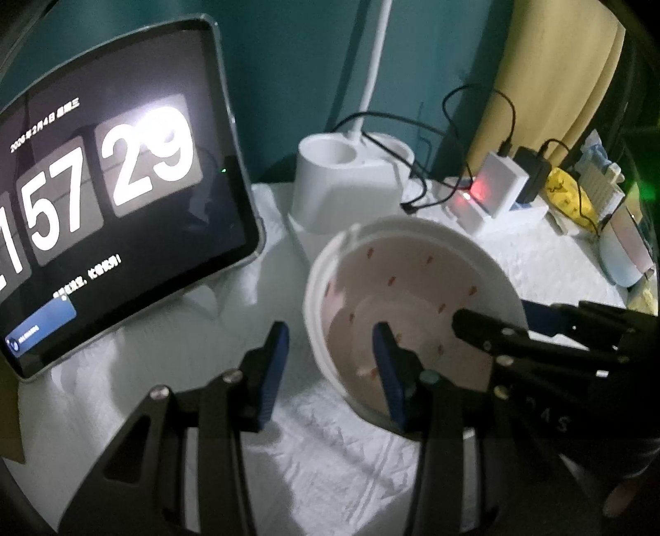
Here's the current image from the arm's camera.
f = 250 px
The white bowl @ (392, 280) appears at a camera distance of 0.163 meters.
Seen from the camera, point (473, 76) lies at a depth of 0.189 meters.
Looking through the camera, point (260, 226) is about 0.162 meters away.
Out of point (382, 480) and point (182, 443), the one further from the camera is point (382, 480).
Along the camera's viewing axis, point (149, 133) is 0.102 meters out.
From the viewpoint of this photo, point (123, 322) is 0.122 meters away.
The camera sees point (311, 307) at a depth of 0.103 meters.
